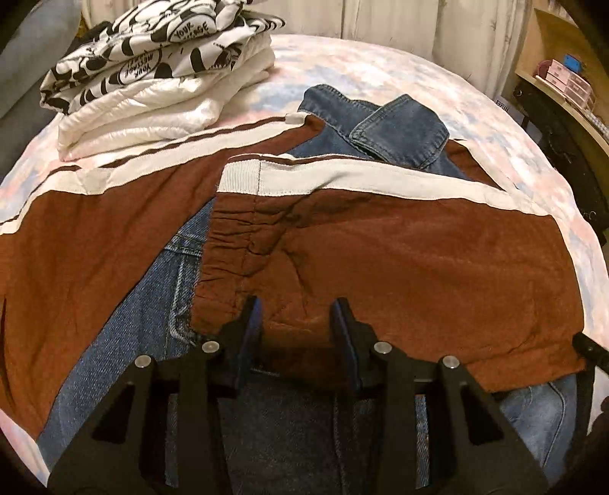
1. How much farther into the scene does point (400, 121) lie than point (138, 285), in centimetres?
Approximately 12.7 cm.
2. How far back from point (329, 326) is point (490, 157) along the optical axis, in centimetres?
Approximately 17.9 cm.
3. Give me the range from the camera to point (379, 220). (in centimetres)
Approximately 16.0 cm.
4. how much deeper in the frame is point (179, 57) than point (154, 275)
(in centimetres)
Approximately 4.0 cm.
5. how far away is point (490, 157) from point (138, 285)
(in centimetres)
Approximately 50.8 cm.
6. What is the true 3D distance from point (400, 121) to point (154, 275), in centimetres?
Approximately 30.5 cm.
